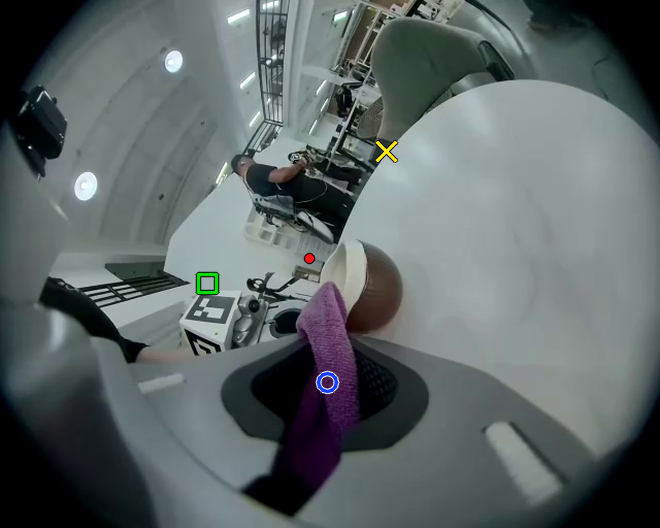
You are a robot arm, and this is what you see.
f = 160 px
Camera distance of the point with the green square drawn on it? ~2.55 m
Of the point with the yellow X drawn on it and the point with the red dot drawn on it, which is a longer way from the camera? the point with the red dot drawn on it
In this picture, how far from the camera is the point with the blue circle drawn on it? ~0.06 m
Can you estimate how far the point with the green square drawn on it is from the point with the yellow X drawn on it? ~3.39 m
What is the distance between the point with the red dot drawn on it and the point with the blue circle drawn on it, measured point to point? ~2.99 m
